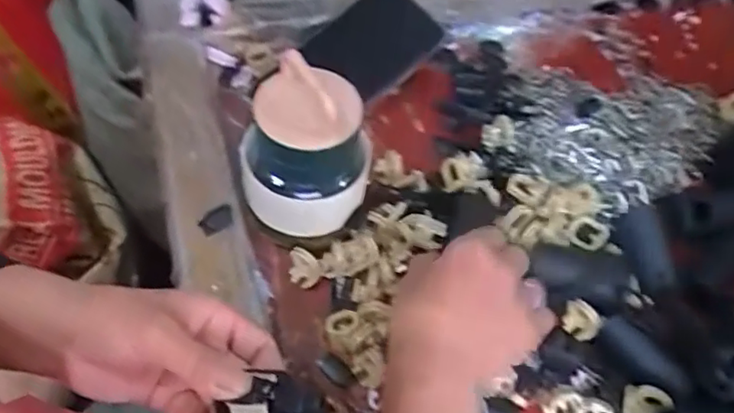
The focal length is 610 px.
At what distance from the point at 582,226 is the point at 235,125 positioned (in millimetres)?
266

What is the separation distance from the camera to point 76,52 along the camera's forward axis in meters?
0.733

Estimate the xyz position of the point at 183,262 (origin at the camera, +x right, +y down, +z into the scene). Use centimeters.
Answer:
(-12.1, 3.7, 39.7)

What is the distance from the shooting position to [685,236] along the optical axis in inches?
16.79

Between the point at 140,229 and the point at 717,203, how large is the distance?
0.776 metres

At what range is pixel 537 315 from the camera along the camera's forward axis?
1.133ft

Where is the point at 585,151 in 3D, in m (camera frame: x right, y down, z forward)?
(0.165, -0.042, 0.456)

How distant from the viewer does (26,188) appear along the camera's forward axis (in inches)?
31.49

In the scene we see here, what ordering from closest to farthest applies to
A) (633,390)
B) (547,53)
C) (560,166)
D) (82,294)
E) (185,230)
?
(82,294) < (633,390) < (185,230) < (560,166) < (547,53)

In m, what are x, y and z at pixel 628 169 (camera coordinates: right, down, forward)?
(0.196, -0.028, 0.454)

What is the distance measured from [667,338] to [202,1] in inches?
17.18

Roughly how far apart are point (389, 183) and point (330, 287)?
0.313 ft

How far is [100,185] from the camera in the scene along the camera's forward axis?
90.6cm

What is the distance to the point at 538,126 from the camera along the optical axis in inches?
18.65

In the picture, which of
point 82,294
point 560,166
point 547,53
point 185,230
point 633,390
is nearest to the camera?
point 82,294

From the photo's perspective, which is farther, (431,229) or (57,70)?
(57,70)

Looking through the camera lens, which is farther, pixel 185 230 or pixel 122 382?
pixel 185 230

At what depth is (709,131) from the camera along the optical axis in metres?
0.494

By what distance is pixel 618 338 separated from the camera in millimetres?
378

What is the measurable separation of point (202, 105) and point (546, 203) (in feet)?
0.862

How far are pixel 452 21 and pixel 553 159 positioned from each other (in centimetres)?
16.3

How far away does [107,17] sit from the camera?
26.69 inches

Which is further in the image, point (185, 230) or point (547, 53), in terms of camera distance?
point (547, 53)
